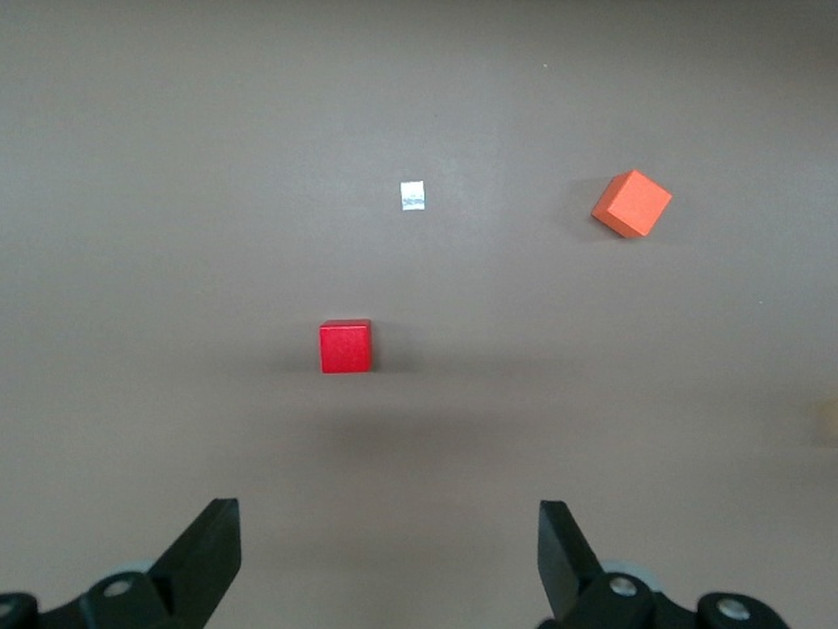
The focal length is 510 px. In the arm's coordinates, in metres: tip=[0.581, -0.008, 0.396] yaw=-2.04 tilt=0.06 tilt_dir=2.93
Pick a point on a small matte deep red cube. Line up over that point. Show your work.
Small matte deep red cube: pixel (345, 340)
Where the gripper would land: (408, 322)
Offset right in the image: about -0.063 m
Offset up in the image: about -0.010 m
Image right, in the arm's axes = (cos(yaw), sin(yaw)) = (cos(-2.04), sin(-2.04)) = (-0.452, -0.892)
Image up, in the arm's axes = (-sin(yaw), cos(yaw)) = (0.892, -0.452)
Move = offset right * image right + offset up * image up = -0.063 * (-0.452, -0.892) + (-0.010) * (0.892, -0.452) = (0.020, 0.061) m
Target = tip + move = (0.581, -0.008) + (0.020, 0.061) = (0.601, 0.053) m
Length of the move = sqrt(0.020^2 + 0.061^2) = 0.064 m
Lined up before the move (within 0.02 m)? 0.064 >= 0.02, so no
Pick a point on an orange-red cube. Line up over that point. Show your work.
Orange-red cube: pixel (633, 202)
Where the gripper would land: (408, 322)
Offset right in the image: about 0.230 m
Offset up in the image: about 0.123 m
Image right, in the arm's axes = (cos(yaw), sin(yaw)) = (cos(-2.04), sin(-2.04)) = (-0.452, -0.892)
Image up, in the arm's axes = (-sin(yaw), cos(yaw)) = (0.892, -0.452)
Move = offset right * image right + offset up * image up = 0.230 * (-0.452, -0.892) + 0.123 * (0.892, -0.452) = (0.006, -0.261) m
Target = tip + move = (0.581, -0.008) + (0.006, -0.261) = (0.587, -0.269) m
Length of the move = sqrt(0.006^2 + (-0.261)^2) = 0.261 m
Lined up before the move (within 0.02 m)? 0.261 >= 0.02, so no
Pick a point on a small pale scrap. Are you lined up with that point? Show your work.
Small pale scrap: pixel (411, 189)
Where the gripper would land: (408, 322)
Offset right in the image: about 0.008 m
Offset up in the image: about 0.144 m
Image right, in the arm's axes = (cos(yaw), sin(yaw)) = (cos(-2.04), sin(-2.04)) = (-0.452, -0.892)
Image up, in the arm's axes = (-sin(yaw), cos(yaw)) = (0.892, -0.452)
Move = offset right * image right + offset up * image up = 0.008 * (-0.452, -0.892) + 0.144 * (0.892, -0.452) = (0.125, -0.072) m
Target = tip + move = (0.581, -0.008) + (0.125, -0.072) = (0.706, -0.080) m
Length of the move = sqrt(0.125^2 + (-0.072)^2) = 0.144 m
Lined up (within 0.02 m)? 0.144 >= 0.02, so no
